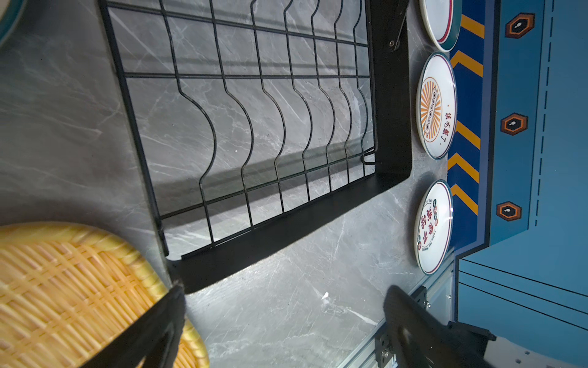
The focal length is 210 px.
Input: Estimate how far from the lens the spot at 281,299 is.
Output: Around 9.6 in.
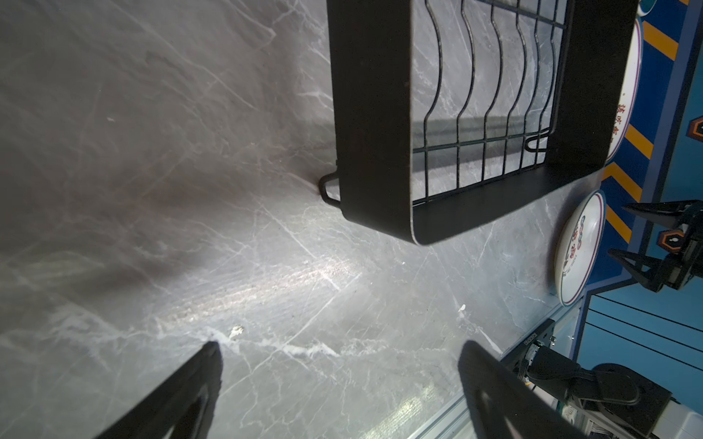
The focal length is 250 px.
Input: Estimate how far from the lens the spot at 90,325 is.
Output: Around 4.2 in.
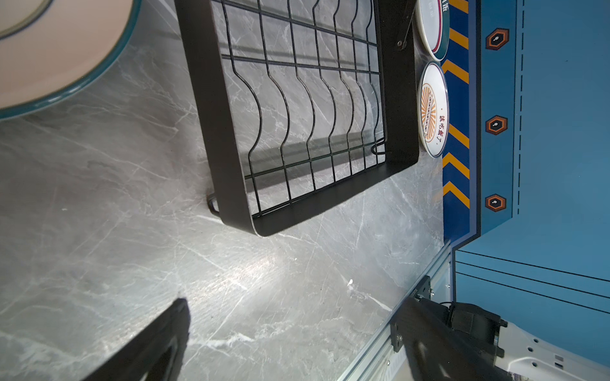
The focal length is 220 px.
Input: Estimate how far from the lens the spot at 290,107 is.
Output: Around 9.2 in.
